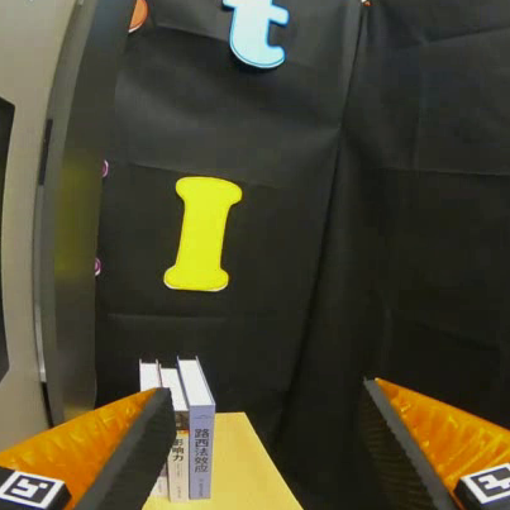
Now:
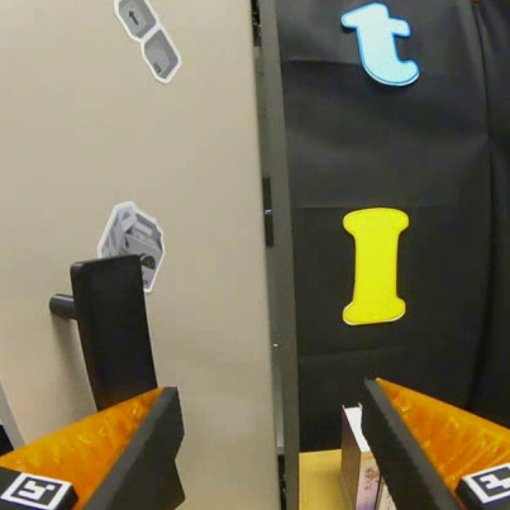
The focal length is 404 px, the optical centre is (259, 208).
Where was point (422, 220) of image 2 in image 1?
[255, 197]
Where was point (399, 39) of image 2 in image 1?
[274, 26]
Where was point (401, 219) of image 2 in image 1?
[235, 192]
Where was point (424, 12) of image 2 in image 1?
[310, 5]
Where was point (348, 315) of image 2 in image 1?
[169, 278]
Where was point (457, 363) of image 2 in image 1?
[280, 344]
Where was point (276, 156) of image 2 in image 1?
[70, 83]
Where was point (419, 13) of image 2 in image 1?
[304, 6]
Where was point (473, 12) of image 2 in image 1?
[361, 14]
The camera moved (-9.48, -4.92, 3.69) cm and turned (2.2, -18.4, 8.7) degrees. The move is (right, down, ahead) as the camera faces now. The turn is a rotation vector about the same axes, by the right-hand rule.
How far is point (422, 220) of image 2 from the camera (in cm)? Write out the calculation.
In image 1: (255, 197)
Lens distortion: too large to triangulate
Depth ≈ 97.9 cm
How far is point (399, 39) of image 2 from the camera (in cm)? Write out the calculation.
In image 1: (274, 26)
Lens distortion: too large to triangulate
Depth ≈ 99.2 cm
